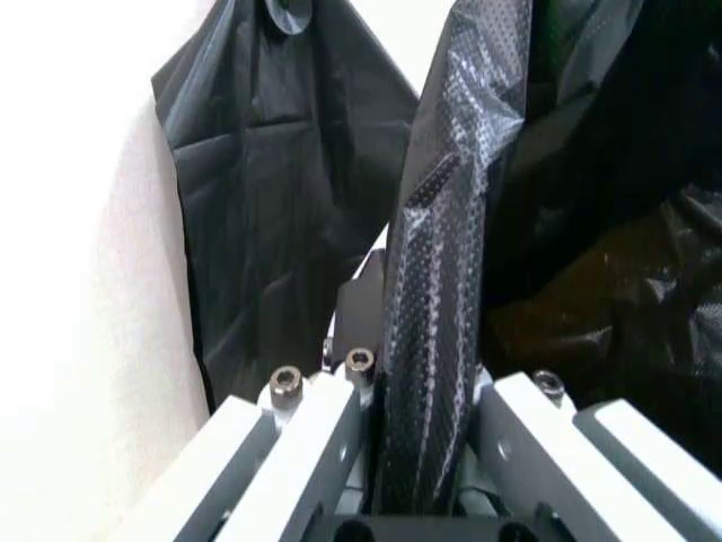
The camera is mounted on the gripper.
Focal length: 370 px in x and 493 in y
**Find the real distance, not the image one, between the spot at x=77, y=369 and the spot at x=333, y=200.
(A) 10 in
(B) 19 in**
(A) 10 in

**Where along the depth axis is the spot at x=77, y=369, counting from the camera?
(A) 11 in
(B) 22 in
(C) 6 in**
(A) 11 in

**Is it the spot at x=21, y=405 or the spot at x=342, y=23 that's farther from the camera?
(A) the spot at x=21, y=405
(B) the spot at x=342, y=23**
(B) the spot at x=342, y=23

